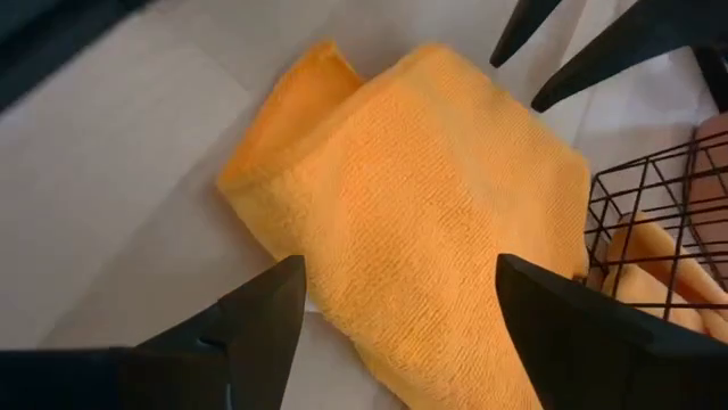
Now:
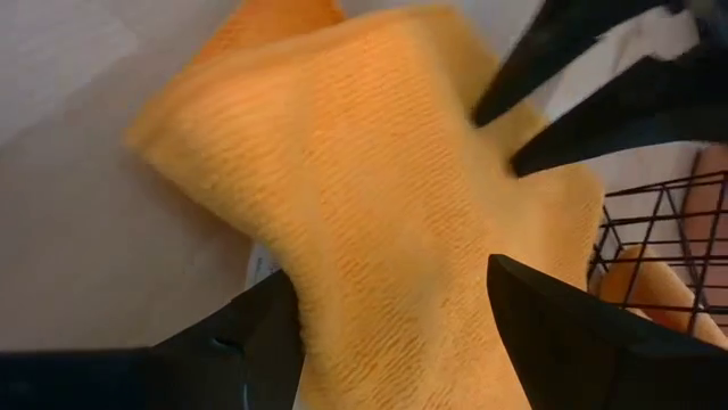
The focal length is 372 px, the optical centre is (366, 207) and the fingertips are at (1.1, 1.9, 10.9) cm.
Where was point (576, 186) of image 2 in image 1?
[564, 171]
